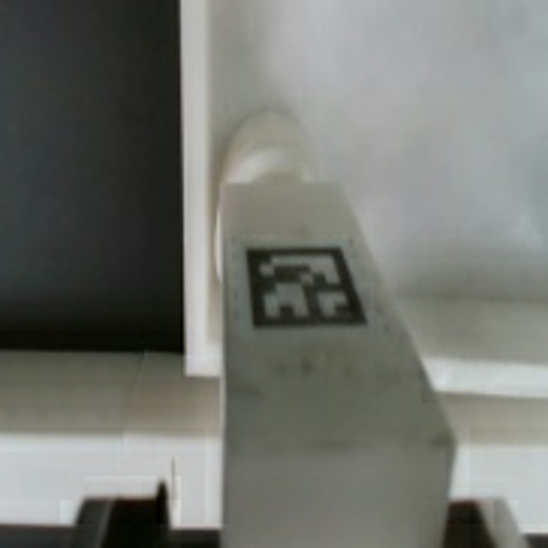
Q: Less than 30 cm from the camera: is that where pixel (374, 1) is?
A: yes
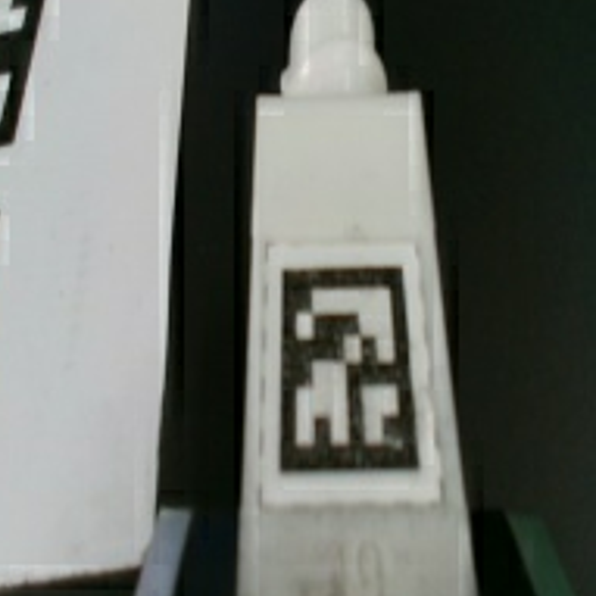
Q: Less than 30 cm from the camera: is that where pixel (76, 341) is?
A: yes
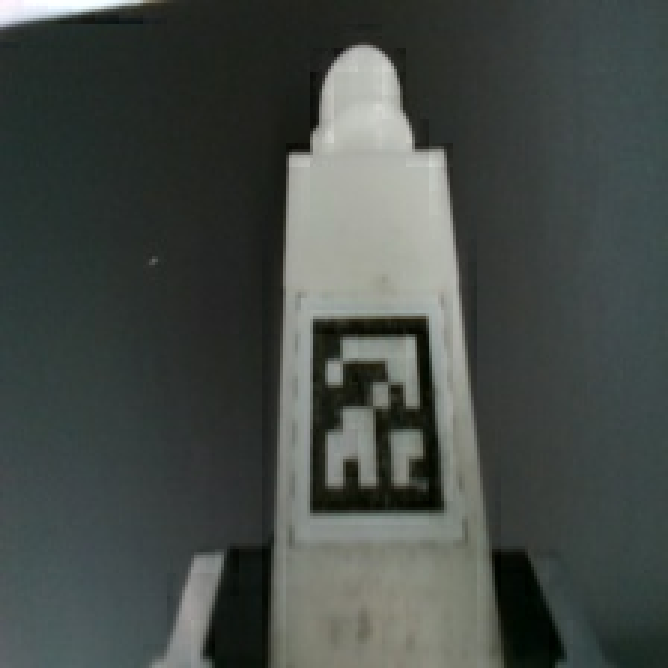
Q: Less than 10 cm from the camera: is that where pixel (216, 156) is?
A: no
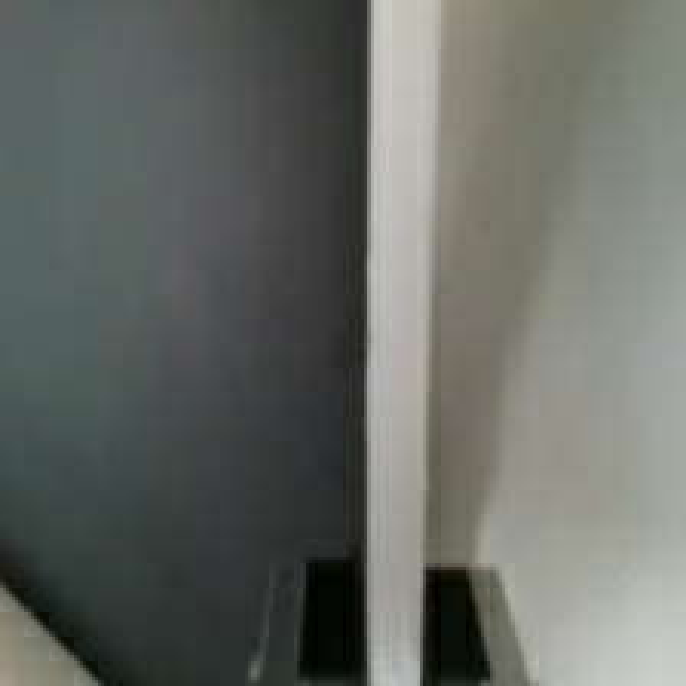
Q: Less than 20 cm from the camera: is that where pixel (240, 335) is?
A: yes
